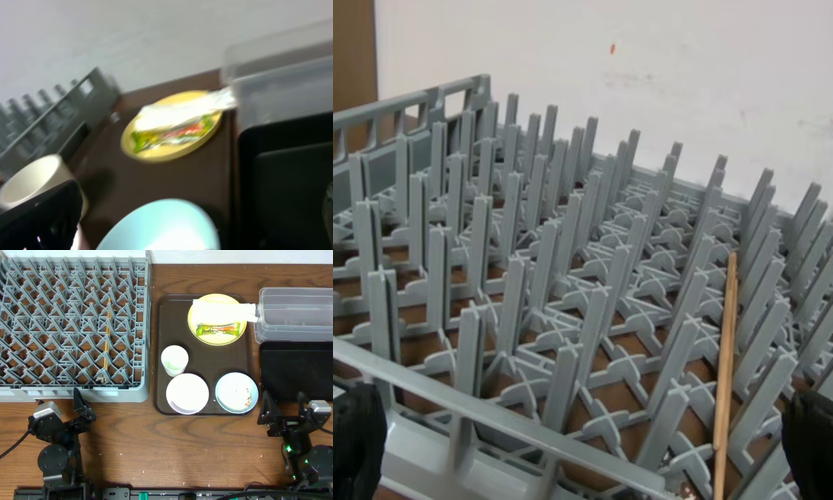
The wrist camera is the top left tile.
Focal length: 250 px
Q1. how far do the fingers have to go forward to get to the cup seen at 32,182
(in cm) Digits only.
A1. 17.5

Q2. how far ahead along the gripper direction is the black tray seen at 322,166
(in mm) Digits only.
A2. 157

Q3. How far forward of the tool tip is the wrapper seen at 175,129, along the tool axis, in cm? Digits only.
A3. 30.1

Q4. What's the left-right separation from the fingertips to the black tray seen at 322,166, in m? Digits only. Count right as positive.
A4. +0.140

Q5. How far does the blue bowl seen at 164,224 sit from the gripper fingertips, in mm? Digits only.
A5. 187

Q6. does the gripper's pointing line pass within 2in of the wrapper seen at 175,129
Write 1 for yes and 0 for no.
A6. 0

